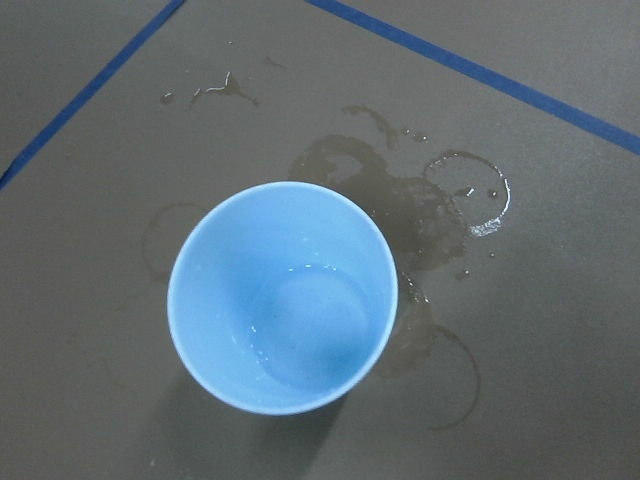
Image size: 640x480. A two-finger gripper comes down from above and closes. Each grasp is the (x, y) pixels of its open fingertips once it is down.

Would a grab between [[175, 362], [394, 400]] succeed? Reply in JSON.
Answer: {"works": true}

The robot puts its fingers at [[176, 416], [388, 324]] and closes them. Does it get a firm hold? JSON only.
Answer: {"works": false, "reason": "finger_hits_object"}

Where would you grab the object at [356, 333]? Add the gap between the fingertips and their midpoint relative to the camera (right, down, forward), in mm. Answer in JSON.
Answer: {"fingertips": [[175, 354], [398, 388]], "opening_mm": 85, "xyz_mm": [-14, 49, 170]}

